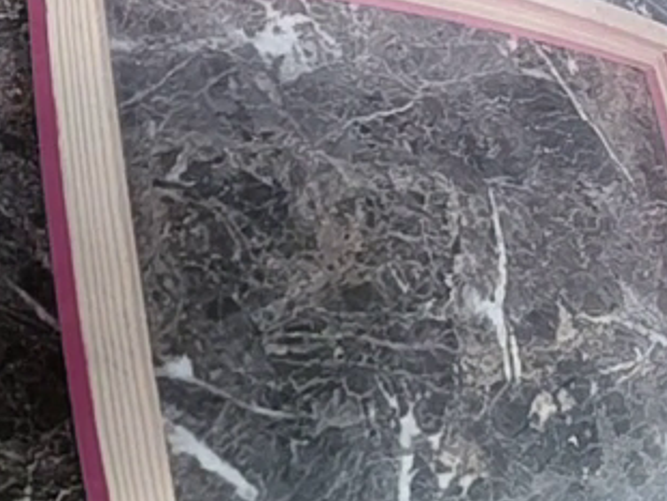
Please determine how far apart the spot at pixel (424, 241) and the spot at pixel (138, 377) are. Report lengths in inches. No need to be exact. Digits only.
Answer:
5
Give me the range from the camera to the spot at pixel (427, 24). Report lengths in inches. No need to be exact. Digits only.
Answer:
11
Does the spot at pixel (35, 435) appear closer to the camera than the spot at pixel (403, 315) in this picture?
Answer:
Yes.
